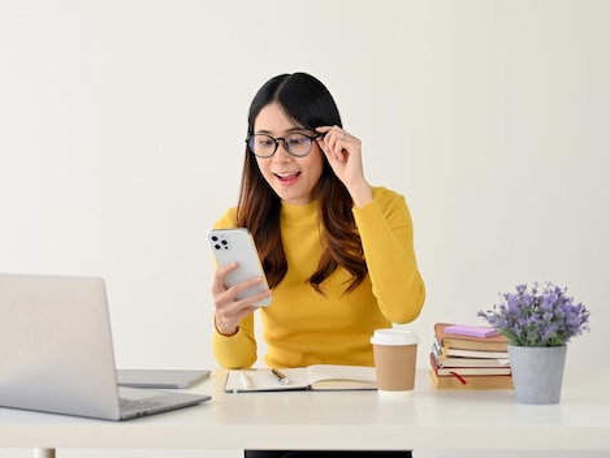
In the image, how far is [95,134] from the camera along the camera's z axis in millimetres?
3889

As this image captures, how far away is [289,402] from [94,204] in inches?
88.3

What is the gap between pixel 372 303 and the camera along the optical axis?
8.30 feet

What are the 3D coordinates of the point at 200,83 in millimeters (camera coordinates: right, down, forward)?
(-394, -548, 3860)

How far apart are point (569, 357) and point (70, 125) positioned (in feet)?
6.78

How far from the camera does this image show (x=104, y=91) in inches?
153

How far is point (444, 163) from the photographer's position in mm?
3787

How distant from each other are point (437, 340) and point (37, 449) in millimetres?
862

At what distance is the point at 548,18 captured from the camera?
3748 millimetres

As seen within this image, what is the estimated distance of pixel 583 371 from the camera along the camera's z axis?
217 centimetres

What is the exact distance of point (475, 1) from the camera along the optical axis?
12.3ft

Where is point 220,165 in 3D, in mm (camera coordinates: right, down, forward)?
(-320, -239, 3861)

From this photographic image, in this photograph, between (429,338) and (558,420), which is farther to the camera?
(429,338)

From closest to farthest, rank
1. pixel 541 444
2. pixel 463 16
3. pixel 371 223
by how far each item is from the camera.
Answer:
1. pixel 541 444
2. pixel 371 223
3. pixel 463 16

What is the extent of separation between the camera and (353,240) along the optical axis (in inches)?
100

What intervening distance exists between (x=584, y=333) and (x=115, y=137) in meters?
1.90

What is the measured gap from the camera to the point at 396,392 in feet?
6.21

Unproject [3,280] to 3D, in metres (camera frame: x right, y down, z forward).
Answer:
(-0.51, 0.09, 1.73)

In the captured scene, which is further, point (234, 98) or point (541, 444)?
point (234, 98)

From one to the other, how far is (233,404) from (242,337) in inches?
23.5

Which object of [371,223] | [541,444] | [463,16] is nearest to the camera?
[541,444]

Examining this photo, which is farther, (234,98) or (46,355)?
(234,98)

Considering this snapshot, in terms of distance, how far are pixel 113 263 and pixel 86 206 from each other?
24cm
